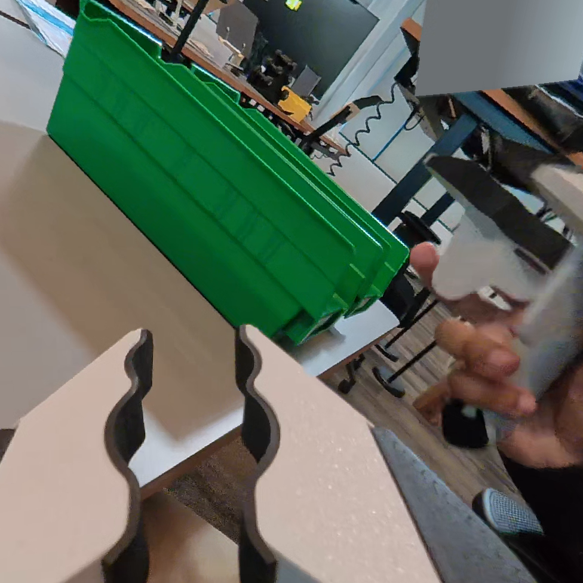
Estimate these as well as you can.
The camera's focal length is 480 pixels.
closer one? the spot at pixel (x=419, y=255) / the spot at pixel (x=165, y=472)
The spot at pixel (x=165, y=472).
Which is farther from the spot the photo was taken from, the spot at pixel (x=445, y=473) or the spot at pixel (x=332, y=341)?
The spot at pixel (x=445, y=473).
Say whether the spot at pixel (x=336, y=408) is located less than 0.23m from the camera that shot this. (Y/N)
Y.
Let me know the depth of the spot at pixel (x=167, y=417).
0.231m.
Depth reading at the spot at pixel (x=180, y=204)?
0.372m.
